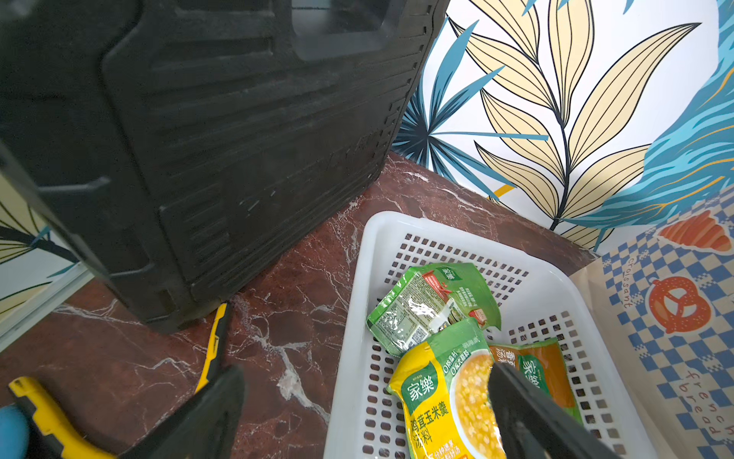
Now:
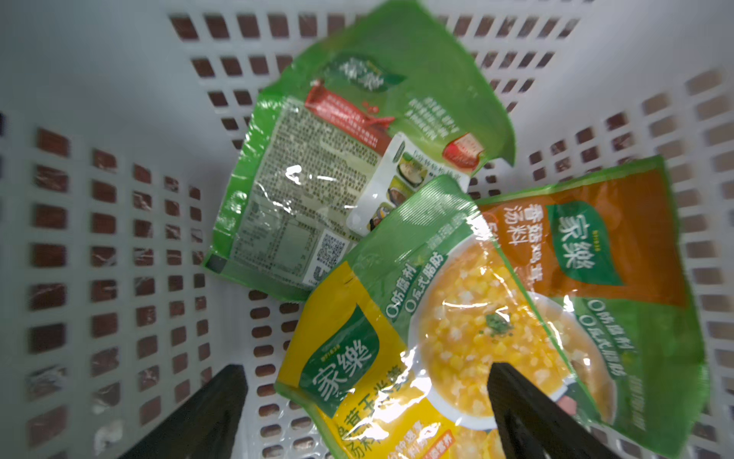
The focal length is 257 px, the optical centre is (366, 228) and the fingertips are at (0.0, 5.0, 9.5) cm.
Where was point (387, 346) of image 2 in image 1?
[441, 387]
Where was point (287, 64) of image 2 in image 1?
[424, 263]
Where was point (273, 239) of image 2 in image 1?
[397, 321]
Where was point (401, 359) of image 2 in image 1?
[446, 399]
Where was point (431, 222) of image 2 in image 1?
[465, 336]
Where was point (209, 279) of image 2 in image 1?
[363, 330]
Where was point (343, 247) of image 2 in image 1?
[425, 335]
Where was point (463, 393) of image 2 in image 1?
[474, 436]
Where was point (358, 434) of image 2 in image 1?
[421, 431]
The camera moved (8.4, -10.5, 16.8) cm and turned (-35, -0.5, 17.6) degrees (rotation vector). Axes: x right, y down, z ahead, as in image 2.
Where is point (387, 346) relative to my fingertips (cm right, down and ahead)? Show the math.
In image 1: (441, 387)
Lens distortion: small
Corrected for the turn = (441, 387) rotated by (35, 0.5, -17.6) degrees = (450, 190)
Disparity in y = 190 - 346 = -156 px
Pixels from centre = 190 - 228 = -38 px
Depth = (focal length * move down - pixels from centre * move ahead) / disparity = (257 * (-10.5) - (-38) * 16.8) / (-156) = (-2698.5 - (-638.4)) / (-156) = -2060.1 / (-156) = 13.2 cm
Right of the camera: about 1.1 cm
Down from the camera: about 5.6 cm
From the fingertips = (right, down, depth) - fingertips = (1.1, 5.6, 13.2) - (0.0, 5.0, 9.5) = (1.1, 0.6, 3.7) cm
Is that point where the fingertips would close? no
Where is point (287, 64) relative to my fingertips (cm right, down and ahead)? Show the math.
In image 1: (424, 263)
Lens distortion: small
Corrected for the turn = (424, 263) rotated by (35, 0.5, -17.6) degrees = (417, 74)
Disparity in x = 417 - 287 = 130 px
Pixels from centre = 417 - 366 = 51 px
Depth = (focal length * move right - pixels from centre * move ahead) / disparity = (257 * 8.4 - 51 * 16.8) / 130 = (2158.8 - 856.8) / 130 = 1302 / 130 = 10.0 cm
Right of the camera: about -3.1 cm
Down from the camera: about -6.0 cm
From the fingertips = (right, down, depth) - fingertips = (-3.1, -6.0, 10.0) - (0.0, 5.0, 9.5) = (-3.1, -11.0, 0.5) cm
Is that point where the fingertips would close? no
